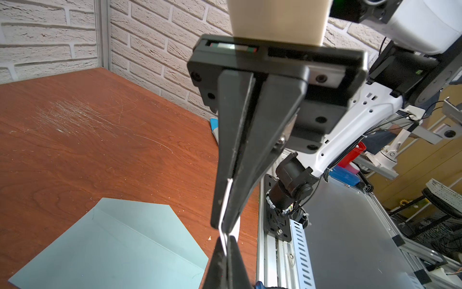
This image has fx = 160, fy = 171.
The left/right gap between the gripper fingers and the light blue-grey paper envelope measures 15.7 centimeters to the left.
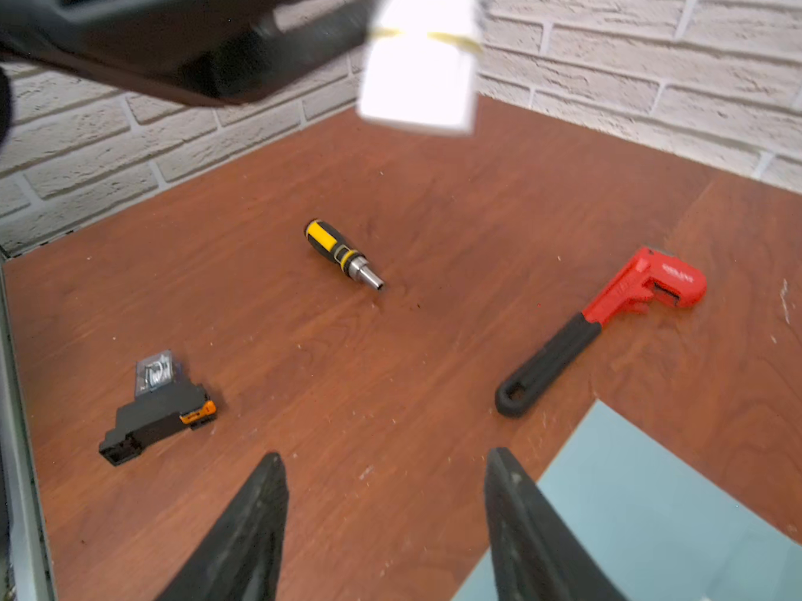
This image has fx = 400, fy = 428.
The left/right gap between the gripper fingers and the red wrench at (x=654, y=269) measures 24.3 centimeters to the right.
